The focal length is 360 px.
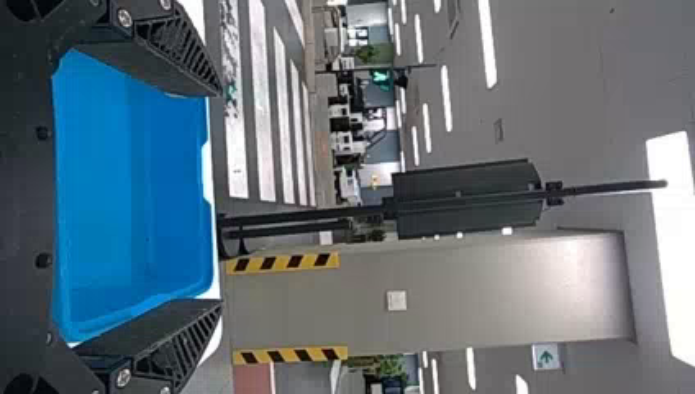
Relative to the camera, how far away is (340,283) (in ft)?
7.98

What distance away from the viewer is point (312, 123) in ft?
22.95

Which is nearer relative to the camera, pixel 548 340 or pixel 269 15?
pixel 548 340

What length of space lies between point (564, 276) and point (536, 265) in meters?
0.19

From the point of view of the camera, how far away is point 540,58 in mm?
3261

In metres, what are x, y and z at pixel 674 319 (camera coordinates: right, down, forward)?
(1.762, 0.679, 1.940)

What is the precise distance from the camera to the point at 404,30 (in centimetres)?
705.6

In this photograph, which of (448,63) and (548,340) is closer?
(548,340)

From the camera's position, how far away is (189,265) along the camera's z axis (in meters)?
0.46

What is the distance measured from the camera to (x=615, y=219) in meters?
2.38

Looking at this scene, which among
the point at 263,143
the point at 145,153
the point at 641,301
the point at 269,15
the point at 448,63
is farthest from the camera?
the point at 448,63

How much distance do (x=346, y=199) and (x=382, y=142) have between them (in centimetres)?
156.7

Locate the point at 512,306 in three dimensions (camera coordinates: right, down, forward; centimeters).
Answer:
(105.4, 73.4, 234.7)

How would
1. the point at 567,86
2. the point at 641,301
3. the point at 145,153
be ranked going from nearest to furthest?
the point at 145,153
the point at 641,301
the point at 567,86

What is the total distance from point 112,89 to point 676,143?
243.4 cm

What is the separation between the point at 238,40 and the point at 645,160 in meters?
3.11

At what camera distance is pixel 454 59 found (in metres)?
5.99

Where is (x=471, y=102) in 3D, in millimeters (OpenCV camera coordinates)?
(1781, -1397, 5352)

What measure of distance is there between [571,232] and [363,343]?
1.72 meters

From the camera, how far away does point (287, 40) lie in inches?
207.16

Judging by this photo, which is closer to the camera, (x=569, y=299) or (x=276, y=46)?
(x=569, y=299)

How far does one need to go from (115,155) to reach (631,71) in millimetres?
2736

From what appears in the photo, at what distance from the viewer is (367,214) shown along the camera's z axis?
5.573 ft
